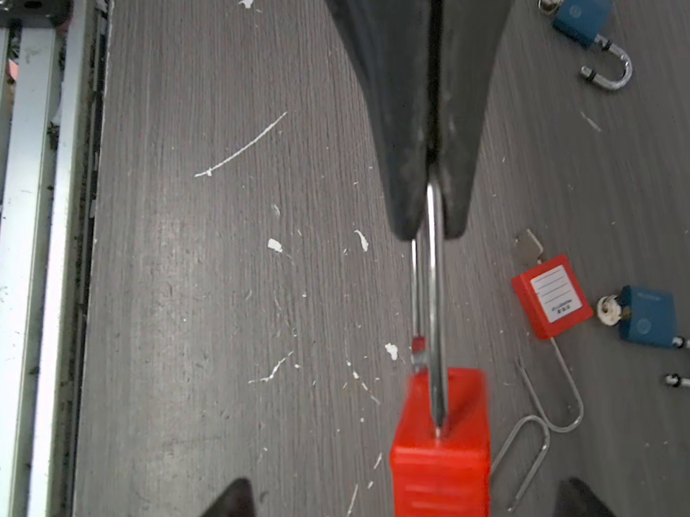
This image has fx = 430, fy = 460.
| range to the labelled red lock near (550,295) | 29.8 cm. |
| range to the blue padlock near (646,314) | 31.1 cm. |
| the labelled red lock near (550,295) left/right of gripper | Right. |
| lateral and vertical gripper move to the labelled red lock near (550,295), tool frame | Right by 10.1 cm, then down by 7.2 cm. |
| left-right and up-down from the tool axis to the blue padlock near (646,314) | Right by 17.5 cm, then down by 9.0 cm. |
